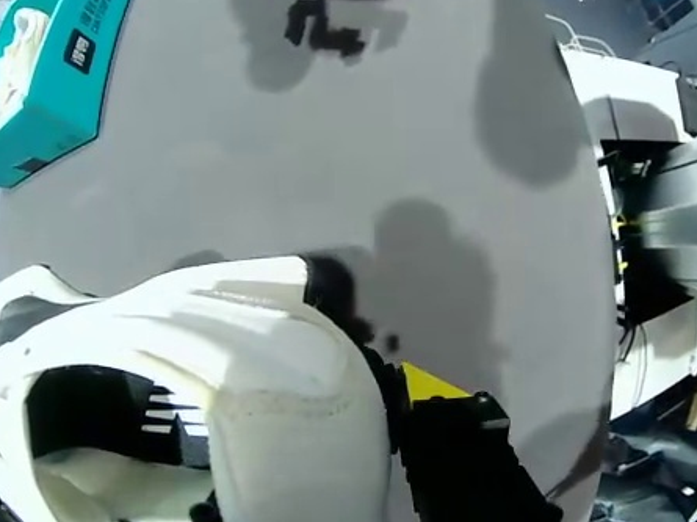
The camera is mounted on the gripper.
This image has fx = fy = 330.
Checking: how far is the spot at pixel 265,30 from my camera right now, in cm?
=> 31.2
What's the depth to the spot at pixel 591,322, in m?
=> 0.292
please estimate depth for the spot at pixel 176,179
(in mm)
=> 323
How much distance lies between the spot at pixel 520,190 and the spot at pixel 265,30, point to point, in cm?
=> 34.0
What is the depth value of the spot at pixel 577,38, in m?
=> 0.977
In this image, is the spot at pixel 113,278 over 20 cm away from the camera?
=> yes
